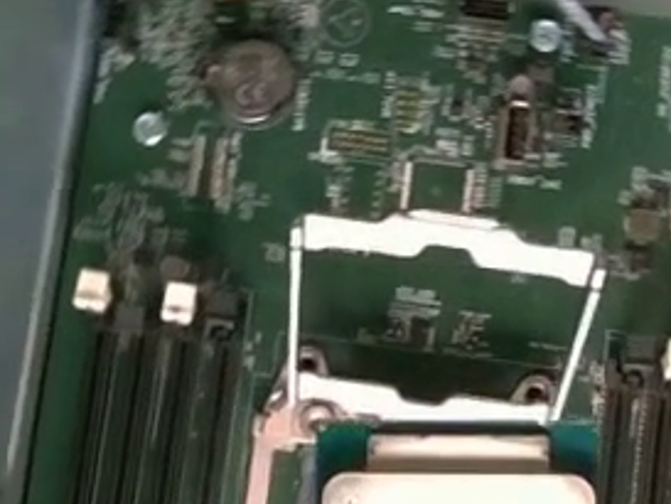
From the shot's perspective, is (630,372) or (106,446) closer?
(630,372)

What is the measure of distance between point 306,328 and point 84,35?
3.56 inches

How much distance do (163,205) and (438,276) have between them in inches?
2.76

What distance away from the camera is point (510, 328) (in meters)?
0.238

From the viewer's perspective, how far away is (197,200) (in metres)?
0.243

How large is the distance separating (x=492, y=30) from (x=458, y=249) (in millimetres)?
55

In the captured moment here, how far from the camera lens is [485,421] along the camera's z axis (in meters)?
0.159

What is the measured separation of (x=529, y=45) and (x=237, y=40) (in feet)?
0.240

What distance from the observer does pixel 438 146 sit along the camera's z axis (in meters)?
0.239

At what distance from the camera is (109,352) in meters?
0.239

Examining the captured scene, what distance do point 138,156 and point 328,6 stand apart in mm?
60

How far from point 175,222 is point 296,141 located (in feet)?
0.117

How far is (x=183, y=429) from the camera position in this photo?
0.239 meters

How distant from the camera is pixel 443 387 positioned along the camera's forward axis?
0.239 m

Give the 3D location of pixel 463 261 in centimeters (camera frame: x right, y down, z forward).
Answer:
(3.1, 0.2, 23.7)

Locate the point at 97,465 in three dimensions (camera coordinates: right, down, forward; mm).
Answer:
(-57, 50, 243)

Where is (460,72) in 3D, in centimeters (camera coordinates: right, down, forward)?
(3.1, -4.5, 23.8)

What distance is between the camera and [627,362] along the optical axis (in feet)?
0.718

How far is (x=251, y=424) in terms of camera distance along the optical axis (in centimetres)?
23.9

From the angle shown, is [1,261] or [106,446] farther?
[106,446]

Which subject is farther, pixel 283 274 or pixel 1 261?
pixel 283 274
